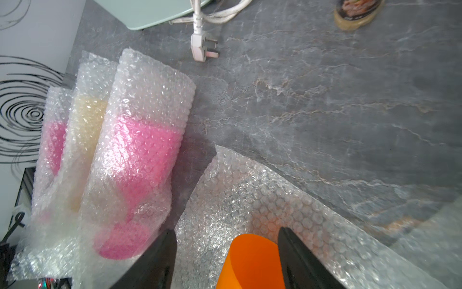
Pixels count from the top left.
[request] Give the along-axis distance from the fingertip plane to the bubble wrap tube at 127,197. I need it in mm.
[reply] Around 96 mm.
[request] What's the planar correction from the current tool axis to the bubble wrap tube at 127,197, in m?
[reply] 0.131 m left, 0.064 m down.
